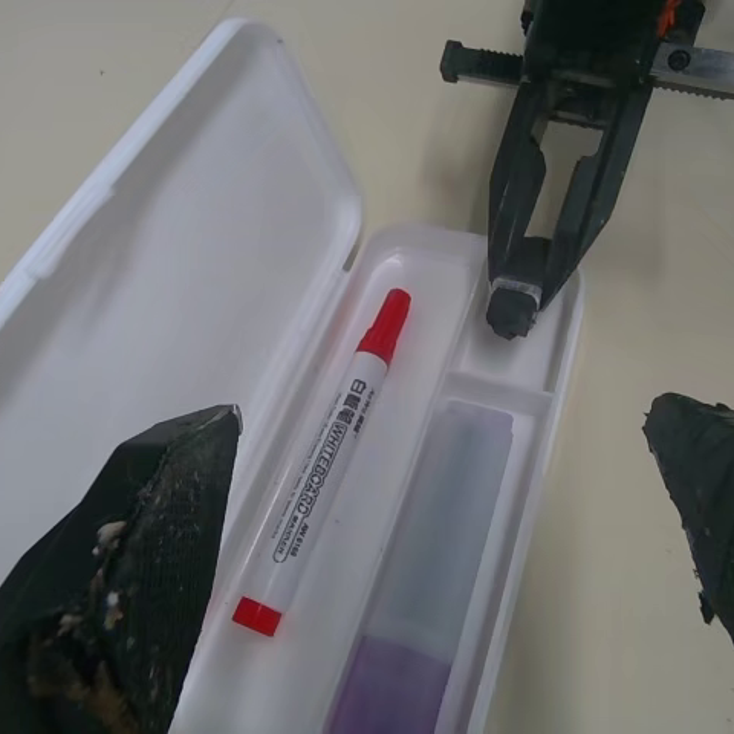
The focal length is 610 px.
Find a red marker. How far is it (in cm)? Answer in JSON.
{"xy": [285, 549], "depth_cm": 20.5}
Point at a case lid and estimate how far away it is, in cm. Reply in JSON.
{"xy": [170, 297], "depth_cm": 16.7}
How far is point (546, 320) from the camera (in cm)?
23.8
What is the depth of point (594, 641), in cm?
18.1
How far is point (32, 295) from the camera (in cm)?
12.2
